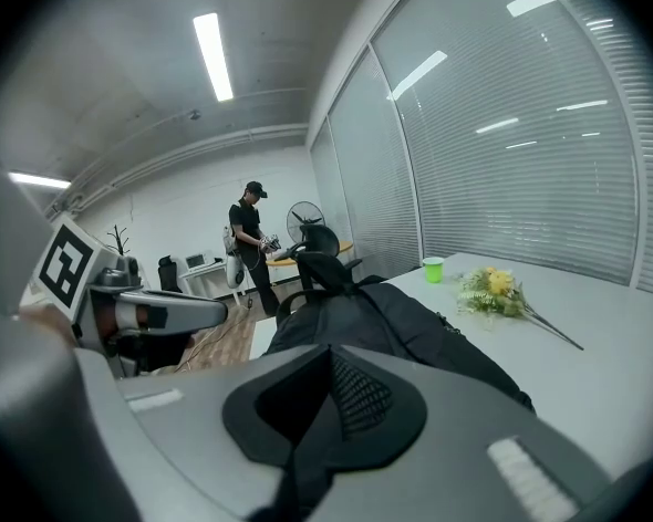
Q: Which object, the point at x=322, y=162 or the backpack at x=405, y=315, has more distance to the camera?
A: The point at x=322, y=162.
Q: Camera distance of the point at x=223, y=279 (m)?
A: 2.81 meters.
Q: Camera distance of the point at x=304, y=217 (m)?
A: 2.81 meters.
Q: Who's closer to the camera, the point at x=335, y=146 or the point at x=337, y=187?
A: The point at x=335, y=146.
